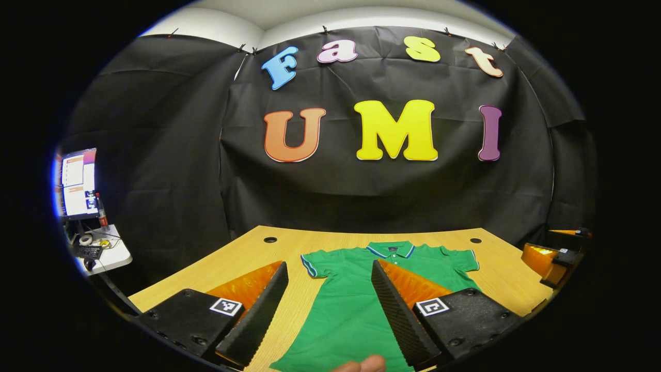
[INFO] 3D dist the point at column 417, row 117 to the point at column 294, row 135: 54.4 cm
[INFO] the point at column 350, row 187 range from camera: 67.3 cm
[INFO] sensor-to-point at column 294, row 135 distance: 69.1 cm
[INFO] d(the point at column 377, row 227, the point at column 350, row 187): 23.1 cm
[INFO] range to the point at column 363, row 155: 64.3 cm
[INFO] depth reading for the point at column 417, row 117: 56.2 cm
